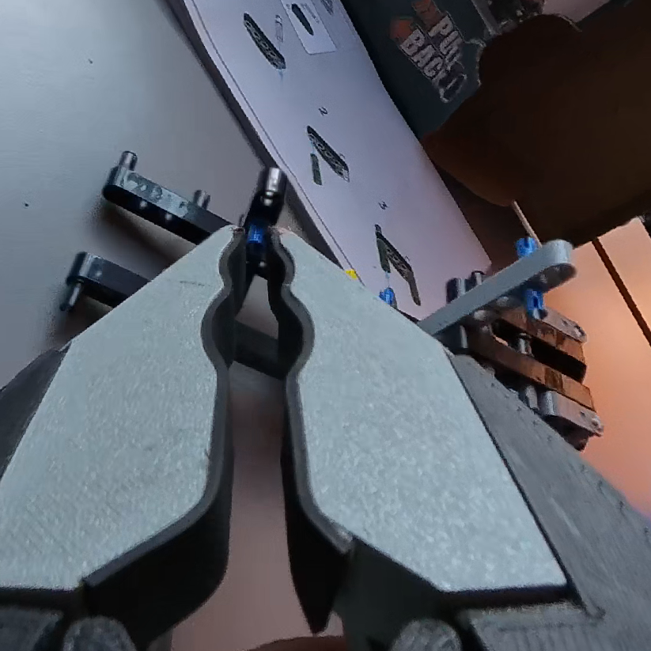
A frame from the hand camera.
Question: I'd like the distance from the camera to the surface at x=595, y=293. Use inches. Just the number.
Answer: 17.8

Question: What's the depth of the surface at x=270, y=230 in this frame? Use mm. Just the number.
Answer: 129

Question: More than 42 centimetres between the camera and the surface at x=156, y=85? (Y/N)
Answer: N

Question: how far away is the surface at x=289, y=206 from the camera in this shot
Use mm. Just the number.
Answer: 239

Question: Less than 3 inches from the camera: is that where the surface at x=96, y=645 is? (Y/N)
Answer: Y

